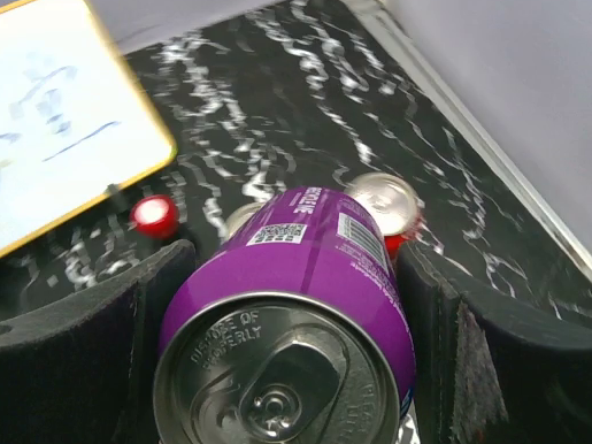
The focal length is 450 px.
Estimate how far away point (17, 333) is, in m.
0.072
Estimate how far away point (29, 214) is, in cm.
43.2
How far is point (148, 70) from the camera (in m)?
0.588
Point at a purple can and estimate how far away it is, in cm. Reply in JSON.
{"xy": [299, 269], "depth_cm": 10.5}
